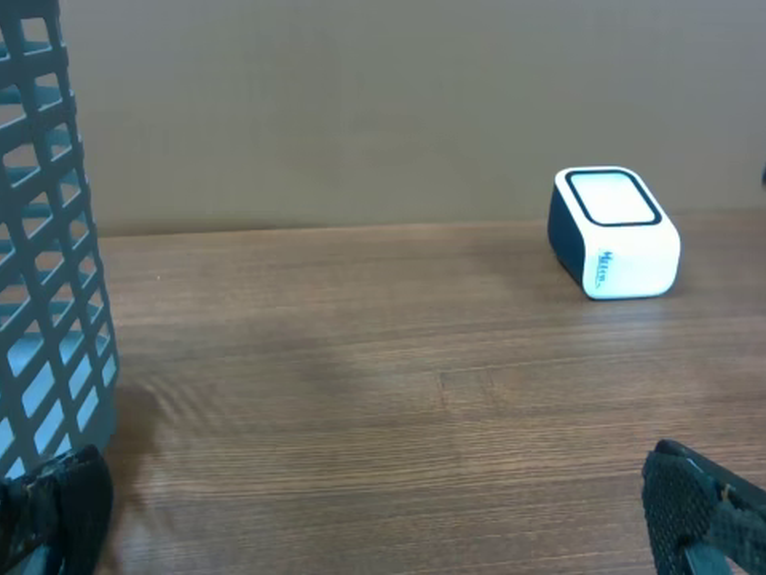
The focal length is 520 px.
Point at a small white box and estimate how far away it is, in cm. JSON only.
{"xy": [613, 238], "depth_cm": 45.0}
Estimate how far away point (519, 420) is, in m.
0.343
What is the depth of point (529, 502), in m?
0.288
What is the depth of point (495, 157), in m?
0.604
